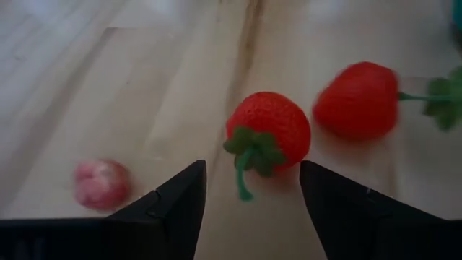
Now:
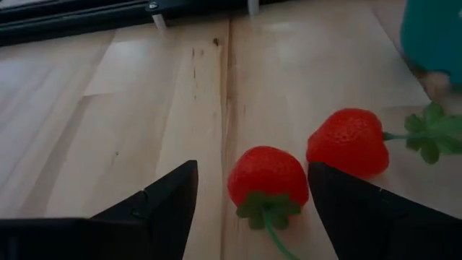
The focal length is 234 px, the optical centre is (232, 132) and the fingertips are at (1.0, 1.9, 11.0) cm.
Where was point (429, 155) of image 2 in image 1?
[446, 122]
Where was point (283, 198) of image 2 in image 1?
[272, 141]
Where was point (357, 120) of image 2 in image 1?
[373, 76]
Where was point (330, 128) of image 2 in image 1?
[342, 81]
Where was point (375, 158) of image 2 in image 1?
[383, 118]
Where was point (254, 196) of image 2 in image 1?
[245, 133]
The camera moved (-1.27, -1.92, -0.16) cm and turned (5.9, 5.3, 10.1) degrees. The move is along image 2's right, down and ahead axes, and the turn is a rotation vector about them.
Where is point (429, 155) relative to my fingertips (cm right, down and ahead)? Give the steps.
In image 1: (446, 122)
Lens distortion: small
Without the rotation = (446, 122) rotated by (-5.9, -5.3, -10.1) degrees = (406, 113)
Shift in y = 113 - 155 = -42 px
Pixels from centre = 113 - 132 = -19 px
Depth = (focal length * move down - pixels from centre * move ahead) / shift = (234 * (-1.92) - (-19) * (-0.16)) / (-42) = (-449.28 - 3.04) / (-42) = -452.32 / (-42) = 10.8 cm
Right of the camera = (x - centre x) * depth / focal length = (429 - 232) * 10.8 / 234 = 9.1 cm
Down from the camera = (y - centre y) * depth / focal length = (155 - 132) * 10.8 / 234 = 1.1 cm
Offset = (right, down, depth) - fingertips = (9.1, 1.1, 10.8) - (1.0, 1.9, 11.0) = (8.1, -0.8, -0.2) cm
Between the fingers? no
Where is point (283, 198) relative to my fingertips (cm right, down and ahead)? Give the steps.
In image 1: (272, 141)
Lens distortion: small
Without the rotation = (272, 141) rotated by (-5.9, -5.3, -10.1) degrees = (253, 160)
Shift in y = 160 - 198 = -38 px
Pixels from centre = 160 - 132 = 28 px
Depth = (focal length * move down - pixels from centre * move ahead) / shift = (234 * (-1.92) - 28 * (-0.16)) / (-38) = (-449.28 - (-4.48)) / (-38) = -444.8 / (-38) = 11.7 cm
Right of the camera = (x - centre x) * depth / focal length = (283 - 232) * 11.7 / 234 = 2.5 cm
Down from the camera = (y - centre y) * depth / focal length = (198 - 132) * 11.7 / 234 = 3.3 cm
Offset = (right, down, depth) - fingertips = (2.5, 3.3, 11.7) - (1.0, 1.9, 11.0) = (1.5, 1.4, 0.7) cm
Between the fingers? maybe
